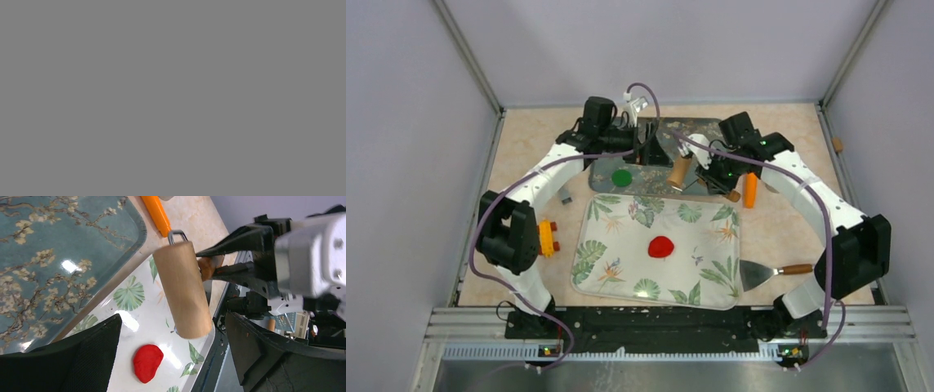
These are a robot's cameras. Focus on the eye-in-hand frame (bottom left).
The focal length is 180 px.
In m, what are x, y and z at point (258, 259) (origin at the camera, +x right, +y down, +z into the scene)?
(0.103, -0.042, 0.219)

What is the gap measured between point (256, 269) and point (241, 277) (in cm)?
2.1

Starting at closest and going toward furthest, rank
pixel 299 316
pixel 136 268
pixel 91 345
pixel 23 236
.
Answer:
pixel 91 345, pixel 23 236, pixel 136 268, pixel 299 316

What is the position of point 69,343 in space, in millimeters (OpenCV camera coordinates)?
(-50, 23, 82)

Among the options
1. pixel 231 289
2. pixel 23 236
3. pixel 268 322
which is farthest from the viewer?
pixel 268 322

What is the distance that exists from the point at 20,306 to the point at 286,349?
29.8 cm

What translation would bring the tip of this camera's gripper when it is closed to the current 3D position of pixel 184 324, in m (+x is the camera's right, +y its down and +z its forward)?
(0.009, 0.012, 0.032)

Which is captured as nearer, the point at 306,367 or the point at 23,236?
the point at 306,367

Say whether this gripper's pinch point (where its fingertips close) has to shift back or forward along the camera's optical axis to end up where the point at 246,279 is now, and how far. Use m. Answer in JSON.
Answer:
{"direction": "forward", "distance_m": 0.061}

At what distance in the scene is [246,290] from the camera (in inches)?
27.42

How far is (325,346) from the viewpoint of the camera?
3.12m

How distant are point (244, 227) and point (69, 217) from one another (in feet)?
0.88

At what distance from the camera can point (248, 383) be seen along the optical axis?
105 millimetres

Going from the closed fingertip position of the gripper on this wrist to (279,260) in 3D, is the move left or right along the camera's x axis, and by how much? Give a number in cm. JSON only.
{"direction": "right", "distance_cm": 7.8}

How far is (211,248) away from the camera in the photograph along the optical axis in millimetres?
250

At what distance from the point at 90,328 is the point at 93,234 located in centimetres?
25.5

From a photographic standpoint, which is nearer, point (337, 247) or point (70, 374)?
point (70, 374)

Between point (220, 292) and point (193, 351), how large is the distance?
0.23m

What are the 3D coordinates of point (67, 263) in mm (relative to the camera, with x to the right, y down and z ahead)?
(-170, -48, 274)

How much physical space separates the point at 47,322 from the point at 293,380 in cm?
29.5

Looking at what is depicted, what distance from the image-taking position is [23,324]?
9.14 inches

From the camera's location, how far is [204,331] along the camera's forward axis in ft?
0.59

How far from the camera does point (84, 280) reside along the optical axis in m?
0.29

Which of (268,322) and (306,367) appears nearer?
(306,367)

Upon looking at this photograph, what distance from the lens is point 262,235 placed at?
0.16 metres

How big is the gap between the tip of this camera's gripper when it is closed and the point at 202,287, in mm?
50

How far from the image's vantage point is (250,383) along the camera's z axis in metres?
0.10
